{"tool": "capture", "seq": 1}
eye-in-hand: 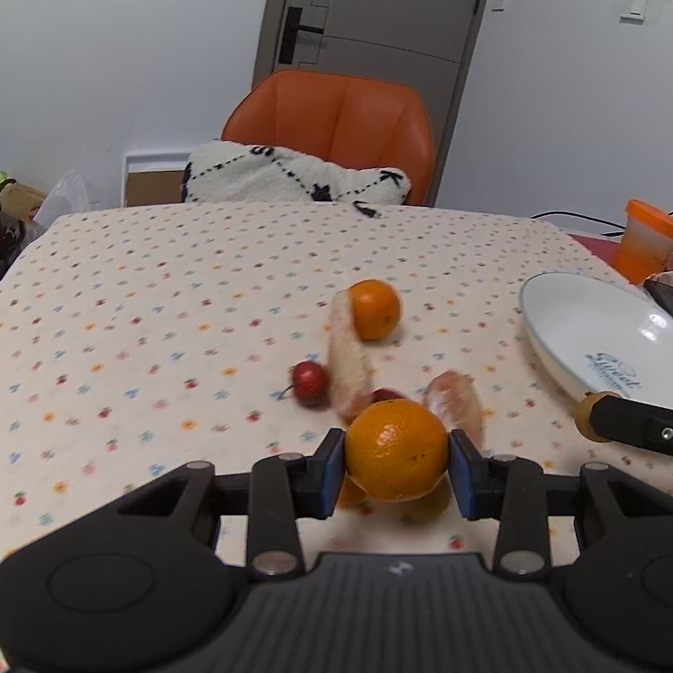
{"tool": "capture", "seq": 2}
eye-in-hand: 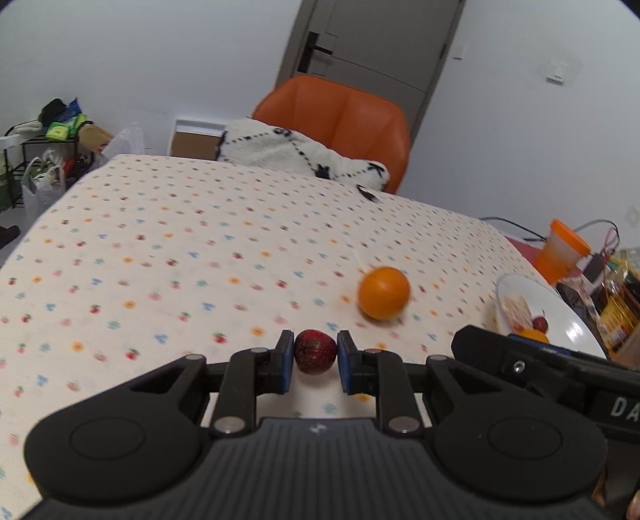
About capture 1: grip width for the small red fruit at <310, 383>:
0.8in
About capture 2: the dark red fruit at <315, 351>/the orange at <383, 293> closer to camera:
the dark red fruit
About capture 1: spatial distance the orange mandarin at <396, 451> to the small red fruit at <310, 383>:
4.0in
